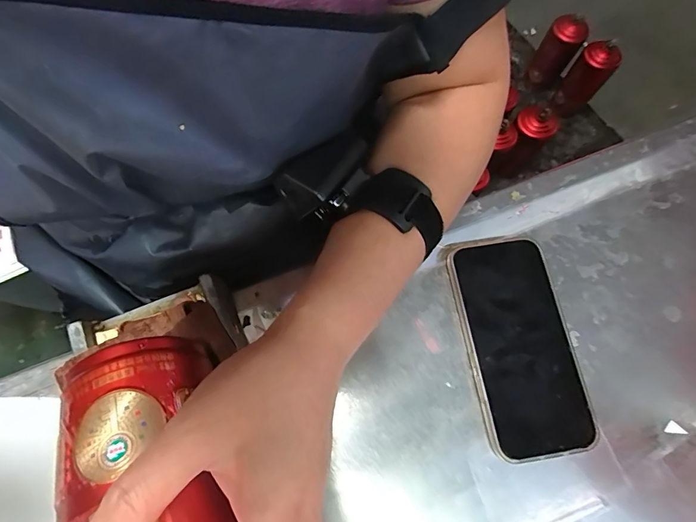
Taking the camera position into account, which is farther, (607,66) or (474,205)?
(607,66)

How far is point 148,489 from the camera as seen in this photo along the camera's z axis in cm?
14.7

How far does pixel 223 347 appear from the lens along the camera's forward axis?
252mm

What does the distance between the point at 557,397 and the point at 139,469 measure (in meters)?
0.266

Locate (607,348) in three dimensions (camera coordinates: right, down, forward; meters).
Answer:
(0.201, 0.068, 0.315)

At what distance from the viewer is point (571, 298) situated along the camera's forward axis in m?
0.322

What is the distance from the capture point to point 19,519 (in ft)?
0.829

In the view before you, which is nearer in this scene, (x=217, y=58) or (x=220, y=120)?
(x=217, y=58)

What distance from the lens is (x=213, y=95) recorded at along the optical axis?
19.9 cm

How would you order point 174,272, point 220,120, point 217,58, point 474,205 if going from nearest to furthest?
point 217,58 → point 220,120 → point 174,272 → point 474,205

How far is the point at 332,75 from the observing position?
22.0 cm

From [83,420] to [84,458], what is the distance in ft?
0.056

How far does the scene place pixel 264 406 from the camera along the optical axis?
0.543 feet

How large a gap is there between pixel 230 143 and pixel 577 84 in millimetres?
994

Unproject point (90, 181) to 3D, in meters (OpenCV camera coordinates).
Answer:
(-0.133, -0.041, 0.201)

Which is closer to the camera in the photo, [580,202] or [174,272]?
[174,272]

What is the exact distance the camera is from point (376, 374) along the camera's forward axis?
0.970 feet

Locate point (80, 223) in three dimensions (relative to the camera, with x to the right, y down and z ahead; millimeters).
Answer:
(-208, -29, 301)

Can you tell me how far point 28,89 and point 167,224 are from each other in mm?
145

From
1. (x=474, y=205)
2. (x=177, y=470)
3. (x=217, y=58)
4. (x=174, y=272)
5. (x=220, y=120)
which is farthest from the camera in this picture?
(x=474, y=205)

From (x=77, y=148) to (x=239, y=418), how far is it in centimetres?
14.0

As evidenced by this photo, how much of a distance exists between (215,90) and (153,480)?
0.580ft

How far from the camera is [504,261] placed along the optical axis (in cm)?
31.6
